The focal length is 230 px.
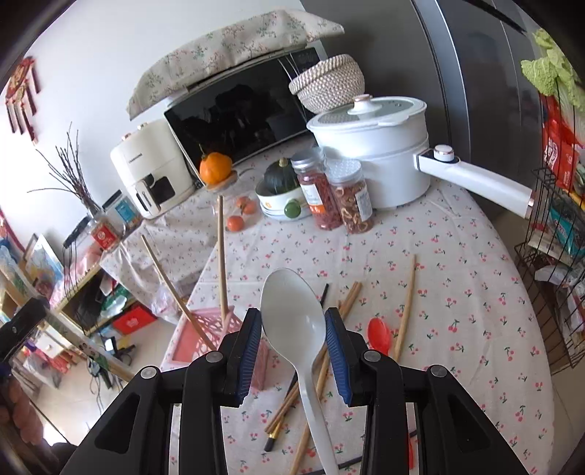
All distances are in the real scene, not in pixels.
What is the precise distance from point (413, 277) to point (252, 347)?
0.264m

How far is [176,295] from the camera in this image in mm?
242

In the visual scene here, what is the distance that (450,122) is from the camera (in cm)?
37.5

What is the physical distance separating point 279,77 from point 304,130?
17.5 cm

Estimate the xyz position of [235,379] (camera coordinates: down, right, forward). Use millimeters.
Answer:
(42, -20, 67)

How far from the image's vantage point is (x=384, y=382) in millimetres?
62

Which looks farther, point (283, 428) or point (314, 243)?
point (314, 243)

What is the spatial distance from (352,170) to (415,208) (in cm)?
15.6

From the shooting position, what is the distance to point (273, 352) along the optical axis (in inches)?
11.23

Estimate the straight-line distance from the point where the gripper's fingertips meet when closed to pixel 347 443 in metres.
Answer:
0.169

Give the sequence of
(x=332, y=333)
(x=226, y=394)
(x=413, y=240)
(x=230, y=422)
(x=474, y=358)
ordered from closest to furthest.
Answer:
(x=226, y=394)
(x=332, y=333)
(x=474, y=358)
(x=230, y=422)
(x=413, y=240)

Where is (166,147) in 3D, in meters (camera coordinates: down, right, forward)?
(-0.333, -0.388, 0.543)

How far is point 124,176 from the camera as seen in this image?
0.530 meters

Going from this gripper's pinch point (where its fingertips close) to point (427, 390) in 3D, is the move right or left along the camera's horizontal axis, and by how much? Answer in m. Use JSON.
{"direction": "right", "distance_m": 0.045}

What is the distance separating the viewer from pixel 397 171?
32.2 centimetres

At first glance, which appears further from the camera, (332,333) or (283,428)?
(283,428)

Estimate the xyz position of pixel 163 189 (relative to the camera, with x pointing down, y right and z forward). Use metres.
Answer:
(-0.207, -0.402, 0.584)

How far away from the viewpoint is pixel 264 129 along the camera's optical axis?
21.14 inches

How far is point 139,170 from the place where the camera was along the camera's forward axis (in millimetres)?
520

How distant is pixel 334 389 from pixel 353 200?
0.268 m

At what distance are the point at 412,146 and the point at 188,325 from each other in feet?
1.358

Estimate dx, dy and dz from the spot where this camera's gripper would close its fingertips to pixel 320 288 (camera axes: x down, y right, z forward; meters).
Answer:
(0.010, 0.038, 0.203)

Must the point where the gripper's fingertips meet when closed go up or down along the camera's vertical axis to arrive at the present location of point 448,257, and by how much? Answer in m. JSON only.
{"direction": "up", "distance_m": 0.036}

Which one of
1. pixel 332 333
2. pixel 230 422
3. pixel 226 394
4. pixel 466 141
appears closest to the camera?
pixel 226 394

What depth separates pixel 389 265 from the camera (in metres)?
0.312

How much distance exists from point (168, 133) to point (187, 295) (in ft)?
1.803

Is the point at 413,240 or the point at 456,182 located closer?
the point at 456,182
